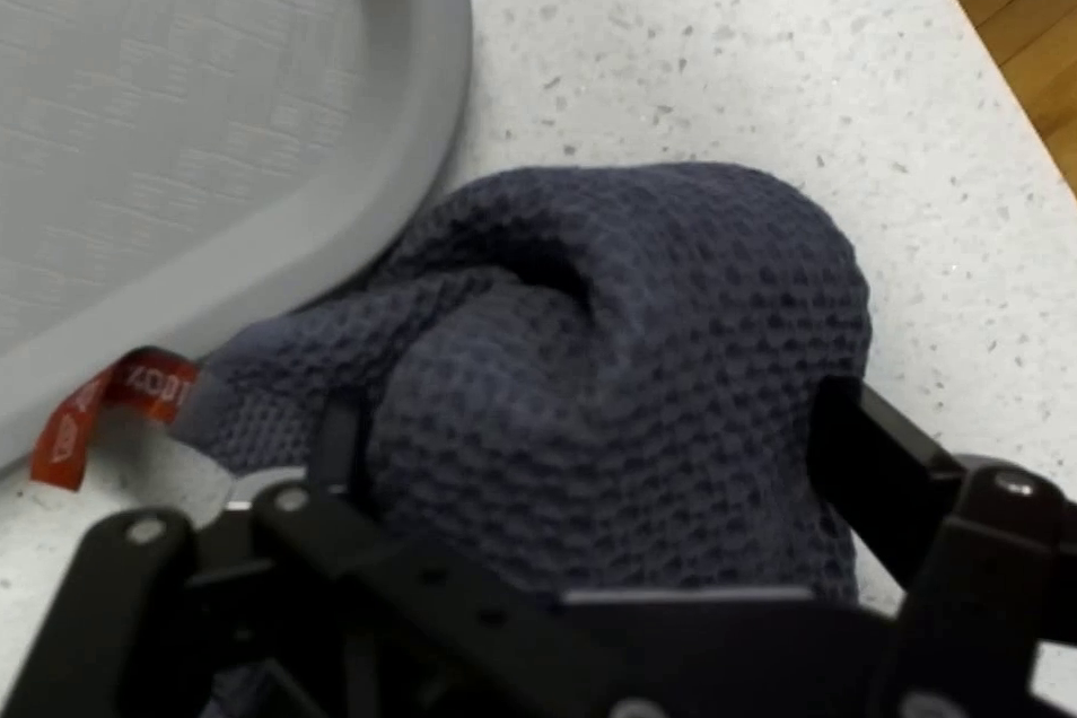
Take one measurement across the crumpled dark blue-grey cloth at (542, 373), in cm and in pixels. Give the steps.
True span ≈ 11.8 cm
Opposite edges: (205, 361), (818, 384)
Apparent span = sqrt((818 - 205)^2 + (384 - 361)^2) = 613 px
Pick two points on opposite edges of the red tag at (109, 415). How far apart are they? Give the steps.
True span ≈ 3.7 cm
Opposite edges: (29, 473), (188, 359)
Apparent span = sqrt((188 - 29)^2 + (473 - 359)^2) = 196 px
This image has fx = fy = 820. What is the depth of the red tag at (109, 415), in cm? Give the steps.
Depth = focal length * true span / apparent span = 820 * 3.7 / 196 = 15.5 cm
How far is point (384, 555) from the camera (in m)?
0.094
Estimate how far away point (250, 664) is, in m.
0.114
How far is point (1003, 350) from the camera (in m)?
0.199
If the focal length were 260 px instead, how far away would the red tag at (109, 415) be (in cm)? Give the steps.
Depth = focal length * true span / apparent span = 260 * 3.7 / 196 = 4.9 cm
